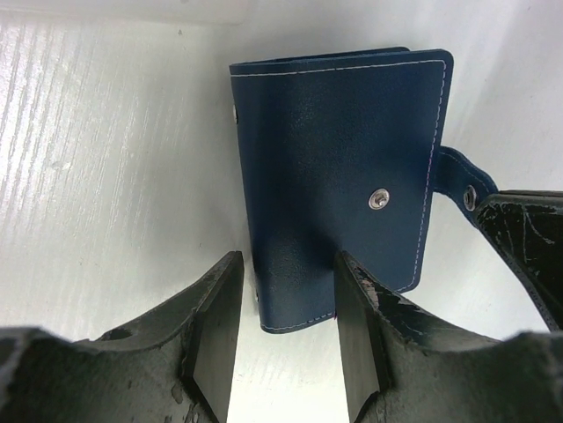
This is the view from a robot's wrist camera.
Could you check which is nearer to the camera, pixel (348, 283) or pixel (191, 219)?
Pixel (348, 283)
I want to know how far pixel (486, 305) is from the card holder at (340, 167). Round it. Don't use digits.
Fifteen centimetres
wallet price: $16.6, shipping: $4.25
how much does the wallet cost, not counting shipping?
the wallet costs $16.6.
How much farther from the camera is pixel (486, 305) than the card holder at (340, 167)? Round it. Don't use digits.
Nine centimetres
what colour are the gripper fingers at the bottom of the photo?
the gripper fingers are black.
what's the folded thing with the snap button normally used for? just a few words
holding cards or cash
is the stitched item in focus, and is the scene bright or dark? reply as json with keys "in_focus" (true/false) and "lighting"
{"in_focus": true, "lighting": "bright"}
